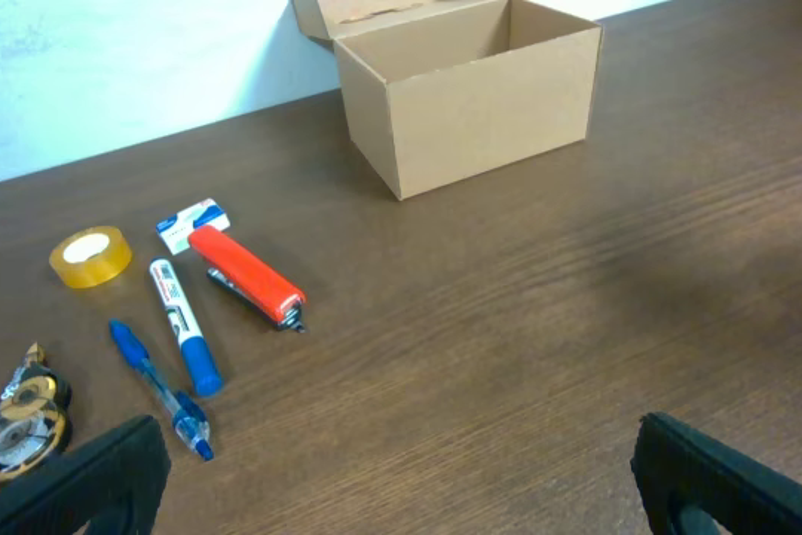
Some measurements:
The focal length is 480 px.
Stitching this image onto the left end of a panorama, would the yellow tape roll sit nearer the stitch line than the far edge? no
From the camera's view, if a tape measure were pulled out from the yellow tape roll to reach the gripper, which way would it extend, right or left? right
